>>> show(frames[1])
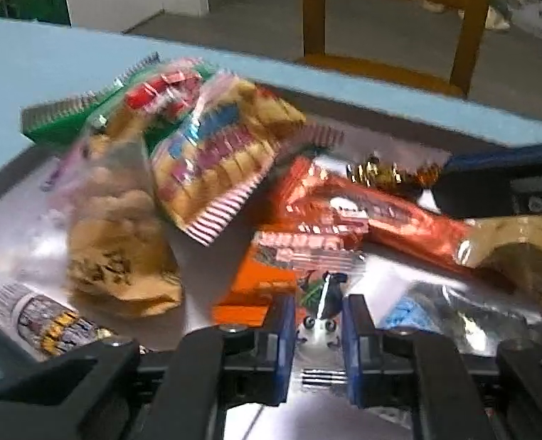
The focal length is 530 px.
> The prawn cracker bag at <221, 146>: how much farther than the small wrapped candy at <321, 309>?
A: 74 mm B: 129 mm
A
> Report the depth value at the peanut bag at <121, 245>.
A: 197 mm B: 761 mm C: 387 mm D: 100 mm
A
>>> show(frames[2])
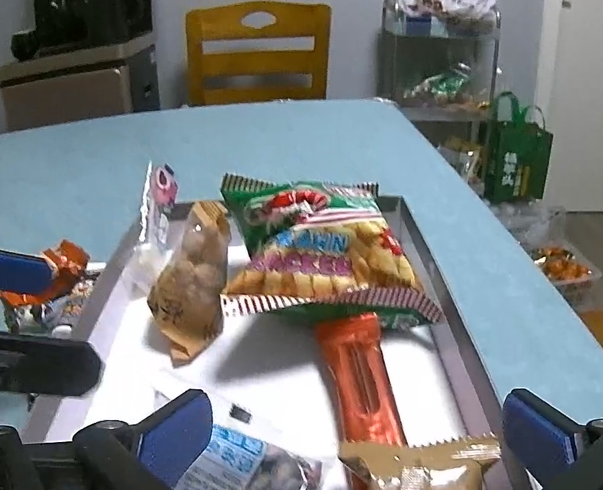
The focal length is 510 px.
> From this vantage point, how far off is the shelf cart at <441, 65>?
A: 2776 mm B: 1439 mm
B
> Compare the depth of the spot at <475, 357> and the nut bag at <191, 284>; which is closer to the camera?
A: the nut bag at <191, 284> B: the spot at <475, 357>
B
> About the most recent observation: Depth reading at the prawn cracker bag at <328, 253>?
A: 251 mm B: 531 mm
A
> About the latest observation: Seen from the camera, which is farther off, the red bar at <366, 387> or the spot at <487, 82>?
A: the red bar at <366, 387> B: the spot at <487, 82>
B
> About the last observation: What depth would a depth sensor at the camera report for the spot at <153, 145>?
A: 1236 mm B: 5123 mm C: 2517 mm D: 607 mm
D
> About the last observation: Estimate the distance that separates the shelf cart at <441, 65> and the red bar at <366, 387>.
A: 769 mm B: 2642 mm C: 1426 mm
C
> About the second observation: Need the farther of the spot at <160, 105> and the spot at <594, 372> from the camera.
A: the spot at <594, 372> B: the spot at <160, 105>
B
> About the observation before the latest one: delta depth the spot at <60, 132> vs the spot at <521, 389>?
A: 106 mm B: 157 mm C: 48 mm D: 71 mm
B
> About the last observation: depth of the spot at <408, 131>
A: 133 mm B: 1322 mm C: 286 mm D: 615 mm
D
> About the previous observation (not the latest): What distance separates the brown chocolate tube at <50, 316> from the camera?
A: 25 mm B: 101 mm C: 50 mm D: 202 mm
D
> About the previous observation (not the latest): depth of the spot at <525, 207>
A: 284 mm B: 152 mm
B
